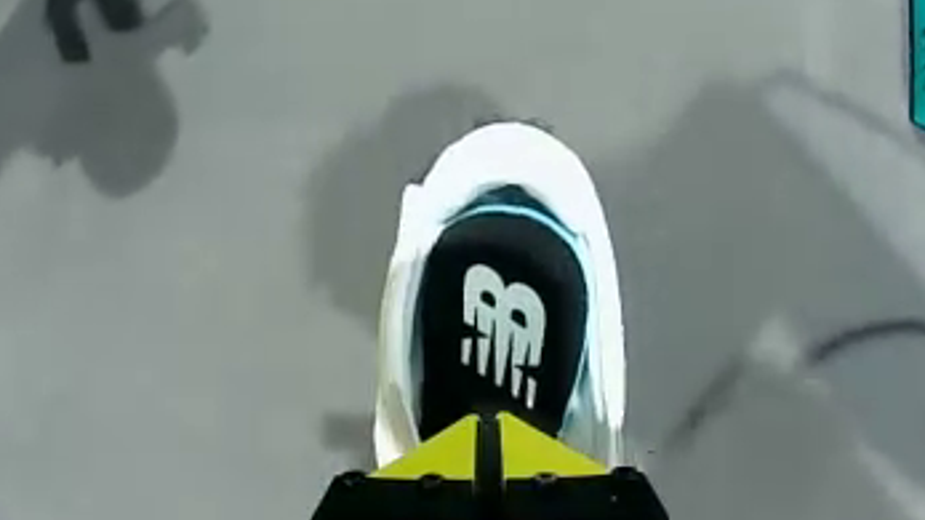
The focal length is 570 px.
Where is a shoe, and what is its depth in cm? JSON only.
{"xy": [505, 321], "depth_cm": 18.9}
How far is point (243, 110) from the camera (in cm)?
27.5
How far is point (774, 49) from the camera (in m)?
0.290
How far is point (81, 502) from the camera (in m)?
0.244
